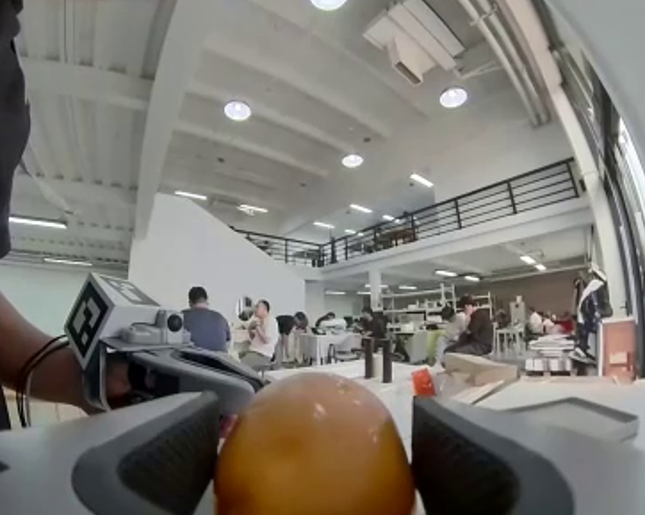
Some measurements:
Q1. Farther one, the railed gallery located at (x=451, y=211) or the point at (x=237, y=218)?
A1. the point at (x=237, y=218)

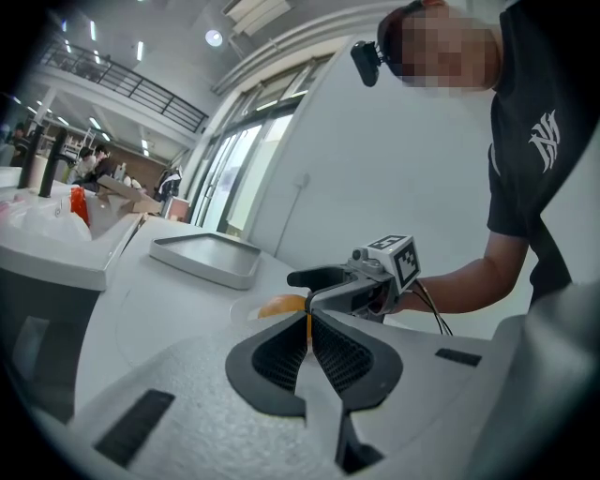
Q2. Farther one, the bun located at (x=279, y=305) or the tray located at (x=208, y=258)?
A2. the tray

